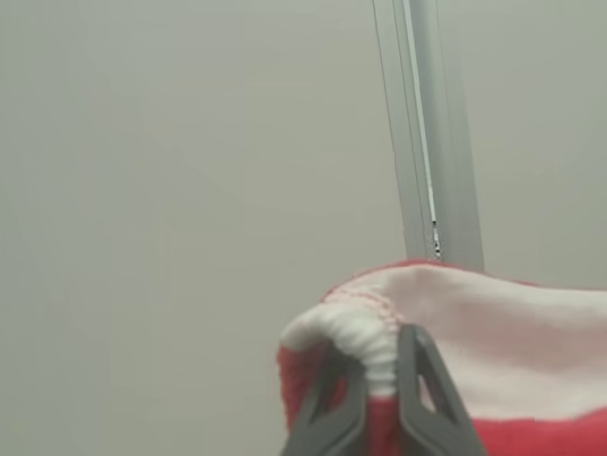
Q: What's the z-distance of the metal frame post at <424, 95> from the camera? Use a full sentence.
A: The metal frame post at <424, 95> appears at a camera distance of 491mm.
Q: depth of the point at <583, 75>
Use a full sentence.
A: The distance from the camera to the point at <583, 75> comes out to 507mm.
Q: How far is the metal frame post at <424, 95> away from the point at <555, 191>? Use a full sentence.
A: The vector from the metal frame post at <424, 95> to the point at <555, 191> has a length of 150mm.
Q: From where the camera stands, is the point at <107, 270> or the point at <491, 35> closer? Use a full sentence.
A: Of the point at <107, 270> and the point at <491, 35>, the one in front from the camera's view is the point at <107, 270>.
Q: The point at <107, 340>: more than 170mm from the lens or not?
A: yes
